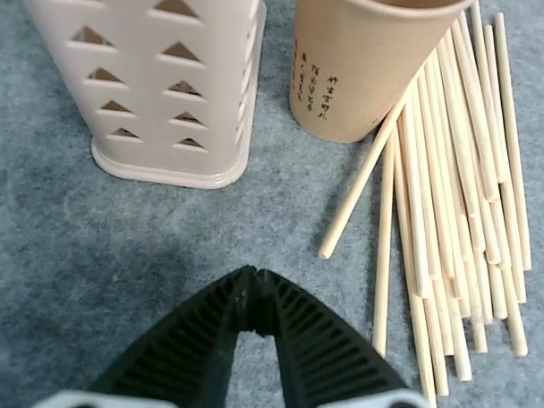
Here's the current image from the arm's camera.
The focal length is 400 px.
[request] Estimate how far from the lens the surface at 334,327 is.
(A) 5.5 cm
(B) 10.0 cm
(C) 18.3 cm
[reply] (B)
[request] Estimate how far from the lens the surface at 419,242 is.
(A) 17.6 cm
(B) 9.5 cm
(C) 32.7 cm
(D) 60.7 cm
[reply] (A)
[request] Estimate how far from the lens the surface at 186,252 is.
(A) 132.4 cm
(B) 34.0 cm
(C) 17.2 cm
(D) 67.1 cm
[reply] (C)
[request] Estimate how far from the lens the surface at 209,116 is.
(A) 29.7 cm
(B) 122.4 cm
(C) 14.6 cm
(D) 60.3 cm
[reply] (C)
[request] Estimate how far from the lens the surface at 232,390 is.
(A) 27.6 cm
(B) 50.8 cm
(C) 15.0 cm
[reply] (C)
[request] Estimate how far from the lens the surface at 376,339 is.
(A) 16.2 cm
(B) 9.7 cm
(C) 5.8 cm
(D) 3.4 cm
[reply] (A)
